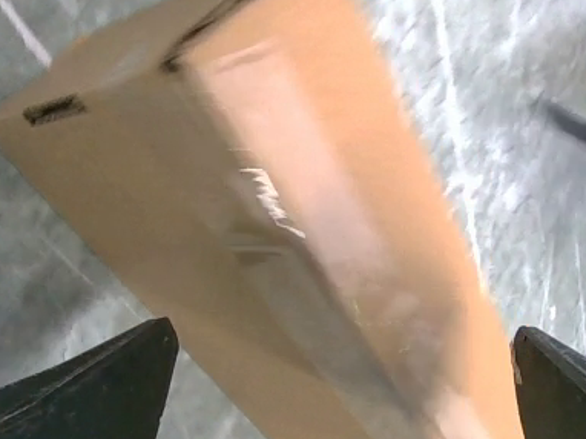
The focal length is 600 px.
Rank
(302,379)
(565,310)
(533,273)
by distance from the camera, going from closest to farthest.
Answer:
(302,379)
(533,273)
(565,310)

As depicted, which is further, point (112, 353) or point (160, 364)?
point (160, 364)

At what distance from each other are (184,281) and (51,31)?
0.083m

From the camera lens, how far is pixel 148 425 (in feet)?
0.439

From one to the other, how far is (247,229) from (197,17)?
0.040m

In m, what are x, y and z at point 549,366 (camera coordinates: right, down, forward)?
(0.051, 0.029, 0.112)

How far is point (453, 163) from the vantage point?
1.030 feet

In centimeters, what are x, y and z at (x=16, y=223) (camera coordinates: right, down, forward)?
(-7.7, 0.2, 17.9)

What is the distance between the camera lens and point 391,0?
0.915 ft

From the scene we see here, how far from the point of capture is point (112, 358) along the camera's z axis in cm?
11.8

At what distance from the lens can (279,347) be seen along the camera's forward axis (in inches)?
6.22

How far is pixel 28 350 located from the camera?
0.593 ft

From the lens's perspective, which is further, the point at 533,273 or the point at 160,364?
the point at 533,273

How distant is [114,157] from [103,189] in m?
0.019

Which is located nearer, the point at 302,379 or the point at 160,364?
the point at 160,364

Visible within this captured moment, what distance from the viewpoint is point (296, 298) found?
0.431 ft

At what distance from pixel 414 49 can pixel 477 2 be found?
0.209 ft

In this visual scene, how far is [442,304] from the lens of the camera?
0.494ft

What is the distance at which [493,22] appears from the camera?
335 mm

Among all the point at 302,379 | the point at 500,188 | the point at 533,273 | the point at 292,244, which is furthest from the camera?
the point at 533,273

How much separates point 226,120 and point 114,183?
0.168ft

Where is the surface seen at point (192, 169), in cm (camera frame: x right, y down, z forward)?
(-1.9, -0.9, 11.9)

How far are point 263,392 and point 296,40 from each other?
11.9 cm
